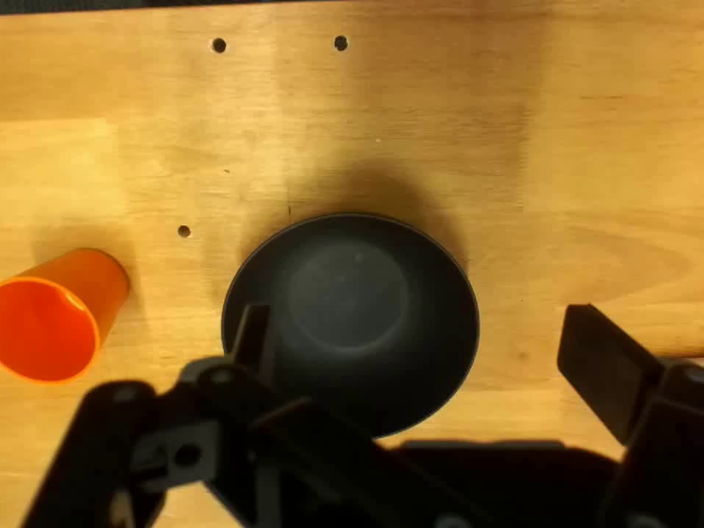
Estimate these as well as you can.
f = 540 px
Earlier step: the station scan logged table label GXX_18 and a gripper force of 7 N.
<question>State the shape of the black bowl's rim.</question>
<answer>Round, nearly circular</answer>
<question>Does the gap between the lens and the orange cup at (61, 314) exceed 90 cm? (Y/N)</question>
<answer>N.</answer>
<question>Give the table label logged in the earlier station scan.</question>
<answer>GXX_18</answer>
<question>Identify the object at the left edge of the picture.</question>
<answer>It is an orange cup lying on its side or tilted over.</answer>
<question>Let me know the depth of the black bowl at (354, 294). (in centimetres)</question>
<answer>Approx. 41.5 cm.</answer>
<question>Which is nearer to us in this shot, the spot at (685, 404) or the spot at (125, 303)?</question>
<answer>The spot at (685, 404).</answer>
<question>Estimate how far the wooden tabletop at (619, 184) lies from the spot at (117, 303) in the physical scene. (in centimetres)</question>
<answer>Approx. 37.0 cm.</answer>
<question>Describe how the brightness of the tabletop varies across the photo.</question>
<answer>The tabletop is brighter towards the left and dimmer towards the upper right.</answer>
